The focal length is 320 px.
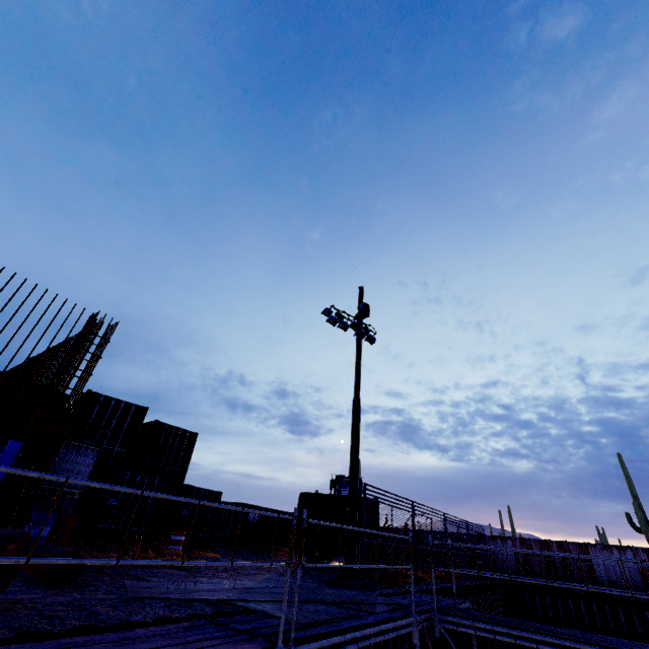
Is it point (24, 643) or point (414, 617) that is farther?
point (414, 617)

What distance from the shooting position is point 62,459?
979cm

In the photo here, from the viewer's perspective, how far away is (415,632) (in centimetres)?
612

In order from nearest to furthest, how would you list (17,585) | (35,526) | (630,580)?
1. (17,585)
2. (35,526)
3. (630,580)

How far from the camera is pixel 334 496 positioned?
1448 cm

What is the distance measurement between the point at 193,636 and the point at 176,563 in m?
1.59

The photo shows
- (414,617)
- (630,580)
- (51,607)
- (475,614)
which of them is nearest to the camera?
(51,607)

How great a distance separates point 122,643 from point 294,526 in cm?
200

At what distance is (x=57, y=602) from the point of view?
441cm

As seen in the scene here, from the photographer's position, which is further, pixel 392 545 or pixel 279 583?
pixel 392 545

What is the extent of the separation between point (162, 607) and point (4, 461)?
3231 mm

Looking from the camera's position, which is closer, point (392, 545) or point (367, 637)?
point (367, 637)

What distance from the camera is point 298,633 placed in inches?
166

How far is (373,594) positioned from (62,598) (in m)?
6.47

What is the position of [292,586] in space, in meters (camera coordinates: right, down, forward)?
(-0.78, 6.41, 7.93)

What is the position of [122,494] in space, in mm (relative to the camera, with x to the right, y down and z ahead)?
(-7793, 6543, 12500)

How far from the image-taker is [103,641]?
3264mm

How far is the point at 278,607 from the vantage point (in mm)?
5457

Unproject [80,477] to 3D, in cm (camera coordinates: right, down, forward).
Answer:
(-756, 473, 1006)

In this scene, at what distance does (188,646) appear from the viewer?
3398 millimetres

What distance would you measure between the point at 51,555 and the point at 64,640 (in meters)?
3.36

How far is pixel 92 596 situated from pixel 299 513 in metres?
11.0

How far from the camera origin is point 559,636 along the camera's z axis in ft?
19.2
